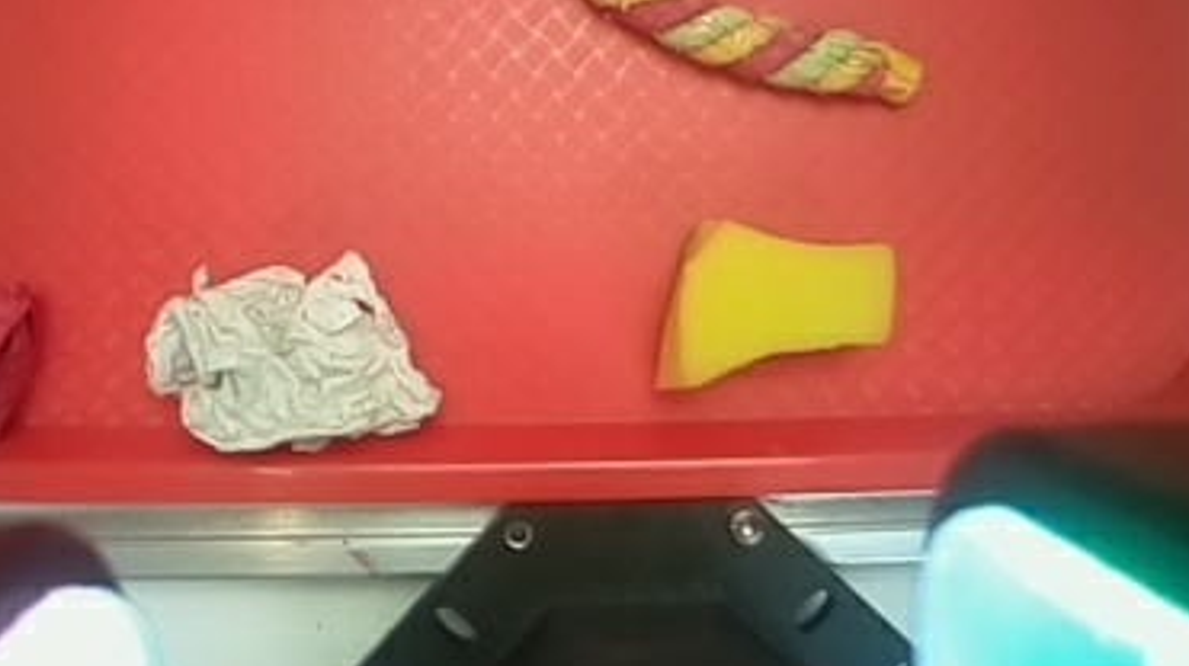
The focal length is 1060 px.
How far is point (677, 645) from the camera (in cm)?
23.2
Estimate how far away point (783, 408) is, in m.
0.282
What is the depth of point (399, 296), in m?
0.282
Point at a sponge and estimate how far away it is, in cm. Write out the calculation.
Pixel: (777, 302)
Opposite edges: (671, 305), (895, 305)
Size in pixels = 895 − 671 = 224 px
True size ≈ 5.5 cm
Depth = focal length × true size / size in pixels = 1060 × 5.5 / 224 = 26.0 cm
